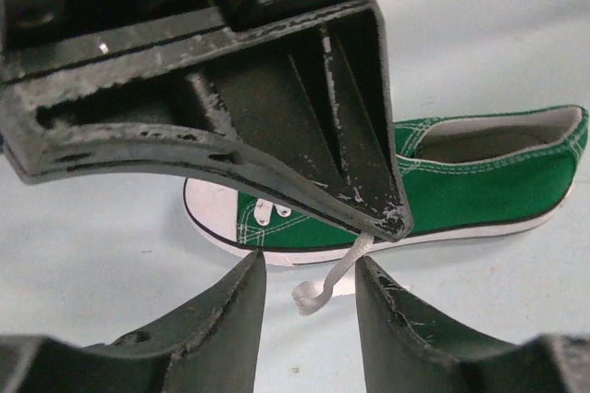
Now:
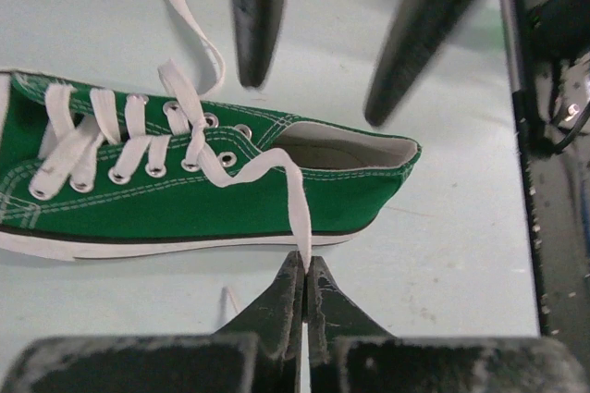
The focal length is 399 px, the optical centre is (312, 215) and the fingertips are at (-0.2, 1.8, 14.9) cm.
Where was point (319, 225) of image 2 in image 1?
[489, 215]
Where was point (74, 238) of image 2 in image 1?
[288, 249]
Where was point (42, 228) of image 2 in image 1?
[268, 245]
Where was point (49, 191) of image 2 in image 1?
[266, 219]
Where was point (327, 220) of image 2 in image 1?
[496, 209]
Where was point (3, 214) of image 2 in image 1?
[246, 238]
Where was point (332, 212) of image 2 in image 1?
[498, 200]
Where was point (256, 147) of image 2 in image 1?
[400, 155]
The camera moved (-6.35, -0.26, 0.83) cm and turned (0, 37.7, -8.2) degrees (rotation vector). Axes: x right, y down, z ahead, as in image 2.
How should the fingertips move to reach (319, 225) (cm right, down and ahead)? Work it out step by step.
Match in image 1: (489, 215)
Lens distortion: small
With the camera's turn undone = (489, 215) rotated by (0, -37.7, 8.2) degrees = (213, 220)
Disparity in x = 213 − 319 = -106 px
Pixels from centre = 213 − 312 = -99 px
Depth = (focal length × move right − pixels from centre × move ahead) / disparity = (399 × (-6.35) − (-99) × 0.83) / (-106) = (-2533.65 − (-82.17)) / (-106) = -2451.48 / (-106) = 23.1 cm
Right of the camera = (x − centre x) × depth / focal length = (319 − 312) × 23.1 / 399 = 0.4 cm
Down from the camera = (y − centre y) × depth / focal length = (225 − 215) × 23.1 / 399 = 0.6 cm
Offset = (right, down, depth) − fingertips = (0.4, 0.6, 23.1) − (-0.2, 1.8, 14.9) = (0.6, -1.2, 8.2) cm
Would the fingertips close on that exact spot? no
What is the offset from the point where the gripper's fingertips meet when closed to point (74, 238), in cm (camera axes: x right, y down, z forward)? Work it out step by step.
Match in image 1: (288, 249)
Lens distortion: small
With the camera's turn undone = (288, 249) rotated by (0, -37.7, 8.2) degrees = (-43, 232)
Disparity in x = -43 − 74 = -117 px
Pixels from centre = -43 − 312 = -355 px
Depth = (focal length × move right − pixels from centre × move ahead) / disparity = (399 × (-6.35) − (-355) × 0.83) / (-117) = (-2533.65 − (-294.65)) / (-117) = -2239 / (-117) = 19.1 cm
Right of the camera = (x − centre x) × depth / focal length = (74 − 312) × 19.1 / 399 = -11.4 cm
Down from the camera = (y − centre y) × depth / focal length = (238 − 215) × 19.1 / 399 = 1.1 cm
Offset = (right, down, depth) − fingertips = (-11.4, 1.1, 19.1) − (-0.2, 1.8, 14.9) = (-11.2, -0.7, 4.2) cm
Would the fingertips close on that exact spot? no
